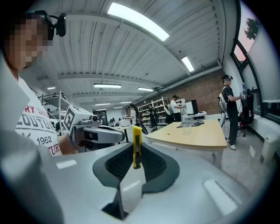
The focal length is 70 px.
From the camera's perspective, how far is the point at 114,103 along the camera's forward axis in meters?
5.336

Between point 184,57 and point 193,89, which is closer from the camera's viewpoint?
point 184,57

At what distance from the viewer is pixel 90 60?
1435 millimetres

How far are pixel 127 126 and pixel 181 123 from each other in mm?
1880

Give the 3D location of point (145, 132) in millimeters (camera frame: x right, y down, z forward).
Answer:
(226, 809, 2445)

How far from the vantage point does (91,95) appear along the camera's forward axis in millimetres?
3656

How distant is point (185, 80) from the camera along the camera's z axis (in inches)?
123.47

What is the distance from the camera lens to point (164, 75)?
3.198m

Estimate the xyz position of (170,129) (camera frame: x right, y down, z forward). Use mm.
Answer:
(560, 333, 1095)

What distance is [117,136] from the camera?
157mm

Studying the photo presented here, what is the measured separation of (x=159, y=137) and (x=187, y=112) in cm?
182.7

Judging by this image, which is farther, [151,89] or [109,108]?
[109,108]

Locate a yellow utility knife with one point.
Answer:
[136, 147]

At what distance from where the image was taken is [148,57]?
190.7 centimetres

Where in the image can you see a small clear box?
(187,128)

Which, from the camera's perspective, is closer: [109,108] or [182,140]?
[182,140]

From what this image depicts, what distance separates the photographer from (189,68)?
2061 millimetres

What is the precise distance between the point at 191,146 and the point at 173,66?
3.200m

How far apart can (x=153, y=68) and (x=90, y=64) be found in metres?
2.402
